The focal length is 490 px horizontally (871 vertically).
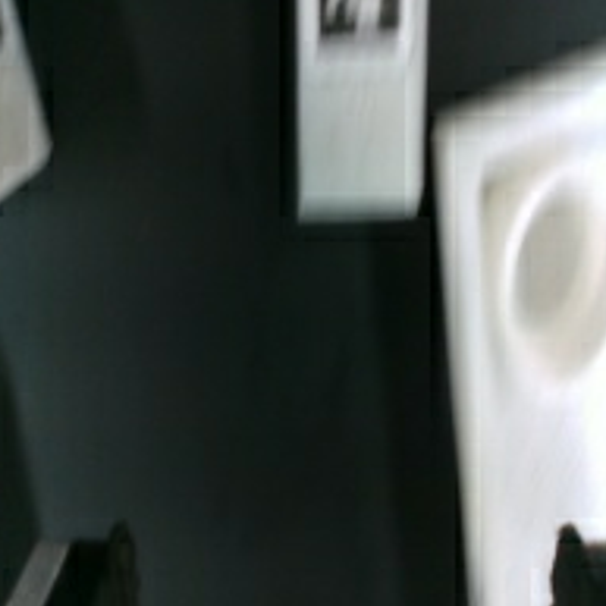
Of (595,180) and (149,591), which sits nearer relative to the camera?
(595,180)

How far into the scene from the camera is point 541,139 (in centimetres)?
14.5

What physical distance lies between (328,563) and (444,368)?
56 millimetres

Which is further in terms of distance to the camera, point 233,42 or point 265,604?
point 265,604

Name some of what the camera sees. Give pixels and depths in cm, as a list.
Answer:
- leg [362, 92]: 12.3 cm
- panel [551, 438]: 15.8 cm

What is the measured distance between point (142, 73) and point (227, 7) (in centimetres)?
3.0

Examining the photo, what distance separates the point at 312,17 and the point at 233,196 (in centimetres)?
4.9

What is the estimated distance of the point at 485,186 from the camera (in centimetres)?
14.9

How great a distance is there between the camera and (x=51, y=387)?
0.178 m

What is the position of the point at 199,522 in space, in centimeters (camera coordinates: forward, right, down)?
(17.9, -3.7, 4.5)

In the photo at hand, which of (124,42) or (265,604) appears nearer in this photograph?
(124,42)

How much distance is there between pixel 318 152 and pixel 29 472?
5.19 inches

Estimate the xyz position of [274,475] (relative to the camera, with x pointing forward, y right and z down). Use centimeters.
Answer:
(17.2, -1.0, 3.4)

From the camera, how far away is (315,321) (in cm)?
16.3

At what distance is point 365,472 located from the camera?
0.168 metres

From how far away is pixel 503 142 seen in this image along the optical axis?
147mm

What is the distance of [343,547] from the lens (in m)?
0.173

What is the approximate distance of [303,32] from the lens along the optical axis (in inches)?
4.86
